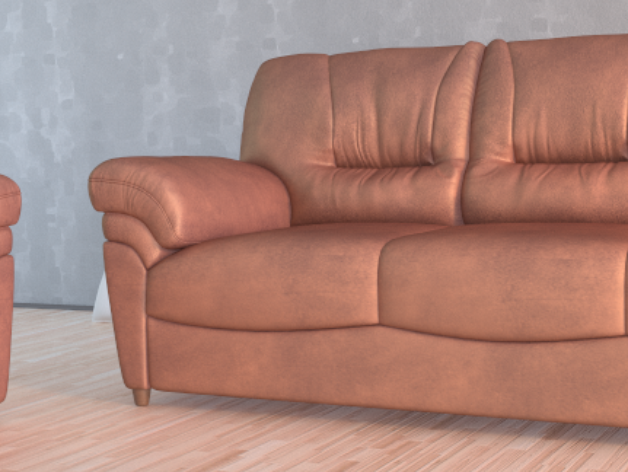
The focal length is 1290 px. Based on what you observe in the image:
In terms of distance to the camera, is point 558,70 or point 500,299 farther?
point 558,70

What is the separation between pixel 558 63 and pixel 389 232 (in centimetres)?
76

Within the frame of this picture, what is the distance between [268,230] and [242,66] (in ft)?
5.98

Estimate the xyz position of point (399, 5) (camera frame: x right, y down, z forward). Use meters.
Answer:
(0.31, -0.85, 4.81)

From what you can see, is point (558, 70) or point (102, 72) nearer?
point (558, 70)

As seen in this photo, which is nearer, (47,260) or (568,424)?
(568,424)

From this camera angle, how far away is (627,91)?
3.49 meters

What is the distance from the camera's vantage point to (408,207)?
362 centimetres

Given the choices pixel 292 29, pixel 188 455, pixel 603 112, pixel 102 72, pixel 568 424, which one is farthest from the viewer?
pixel 102 72

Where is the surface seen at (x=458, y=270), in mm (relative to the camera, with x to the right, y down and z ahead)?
(322, 77, 2942)

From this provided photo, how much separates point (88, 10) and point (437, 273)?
2.89m

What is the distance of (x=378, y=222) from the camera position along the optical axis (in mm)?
3673

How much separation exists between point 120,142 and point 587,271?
2.92 metres

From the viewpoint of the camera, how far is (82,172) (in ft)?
17.8

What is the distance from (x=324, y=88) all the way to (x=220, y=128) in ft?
4.41

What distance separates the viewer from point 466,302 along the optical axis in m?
2.93

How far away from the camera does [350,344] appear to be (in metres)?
3.08

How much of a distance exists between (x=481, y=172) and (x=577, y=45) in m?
0.44

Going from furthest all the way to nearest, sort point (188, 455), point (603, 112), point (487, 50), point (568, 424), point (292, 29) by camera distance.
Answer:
point (292, 29)
point (487, 50)
point (603, 112)
point (568, 424)
point (188, 455)

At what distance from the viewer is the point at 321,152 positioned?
3.84 metres

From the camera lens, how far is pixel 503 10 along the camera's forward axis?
465cm

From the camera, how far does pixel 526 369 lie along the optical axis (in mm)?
2909

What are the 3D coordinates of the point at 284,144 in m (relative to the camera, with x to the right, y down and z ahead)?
(-0.09, -0.27, 3.88)
